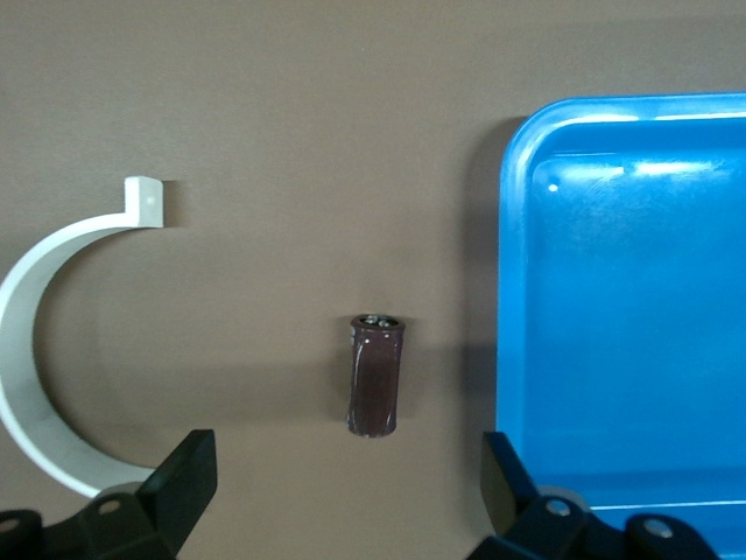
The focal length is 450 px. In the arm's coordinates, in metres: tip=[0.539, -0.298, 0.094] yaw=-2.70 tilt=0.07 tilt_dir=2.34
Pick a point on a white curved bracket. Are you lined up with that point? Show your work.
White curved bracket: at (16, 349)
Where the gripper would land: (354, 379)
Offset right in the image ≈ -0.186 m
Offset up in the image ≈ 0.017 m
Image right, in the arm's axes = (cos(yaw), sin(yaw)) = (cos(-2.70), sin(-2.70)) = (-0.904, -0.427)
Image up, in the arm's axes = (-sin(yaw), cos(yaw)) = (0.427, -0.904)
Move = offset right × image right + offset up × image up = -0.186 × (-0.904, -0.427) + 0.017 × (0.427, -0.904) = (0.175, 0.064) m
Target = tip + move = (0.539, -0.298) + (0.175, 0.064) = (0.714, -0.234) m
Length of the move = √(0.175² + 0.064²) = 0.186 m
Lined up (within 0.02 m)? 0.186 ≥ 0.02, so no
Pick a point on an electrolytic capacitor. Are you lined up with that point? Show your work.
Electrolytic capacitor: at (377, 376)
Where the gripper would land: (354, 379)
Offset right in the image ≈ 0.012 m
Offset up in the image ≈ 0.002 m
Image right, in the arm's axes = (cos(yaw), sin(yaw)) = (cos(-2.70), sin(-2.70)) = (-0.904, -0.427)
Image up, in the arm's axes = (-sin(yaw), cos(yaw)) = (0.427, -0.904)
Move = offset right × image right + offset up × image up = 0.012 × (-0.904, -0.427) + 0.002 × (0.427, -0.904) = (-0.010, -0.007) m
Target = tip + move = (0.539, -0.298) + (-0.010, -0.007) = (0.529, -0.305) m
Length of the move = √((-0.010)² + (-0.007)²) = 0.012 m
Lined up (within 0.02 m)? 0.012 < 0.02, so yes
